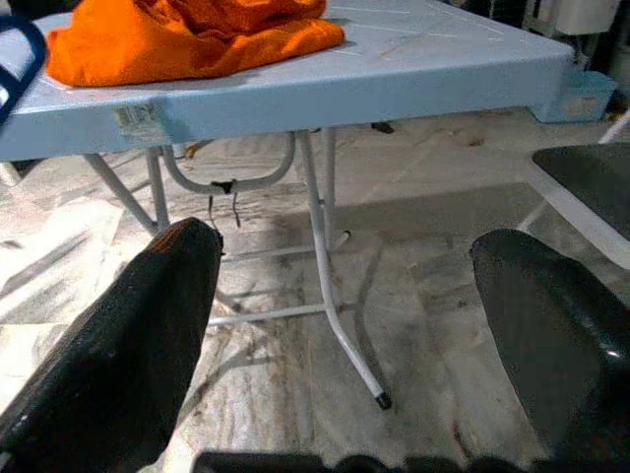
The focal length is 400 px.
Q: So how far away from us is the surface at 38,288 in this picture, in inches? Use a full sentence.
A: In camera coordinates, the surface at 38,288 has a depth of 49.4 in.
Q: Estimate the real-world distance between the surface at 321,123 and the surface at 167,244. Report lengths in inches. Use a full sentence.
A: The distance from the surface at 321,123 to the surface at 167,244 is 11.1 in.
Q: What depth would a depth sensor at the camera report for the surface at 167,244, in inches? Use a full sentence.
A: From the look of it, the surface at 167,244 is 3.1 in from the camera.
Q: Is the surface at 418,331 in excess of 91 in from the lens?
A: No
